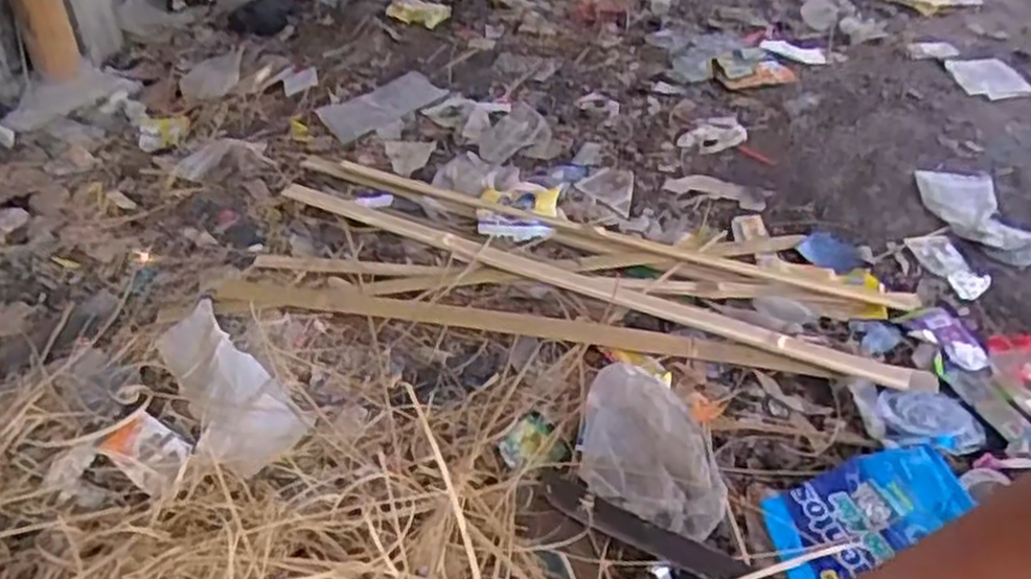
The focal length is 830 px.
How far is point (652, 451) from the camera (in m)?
0.84
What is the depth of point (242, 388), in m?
0.95
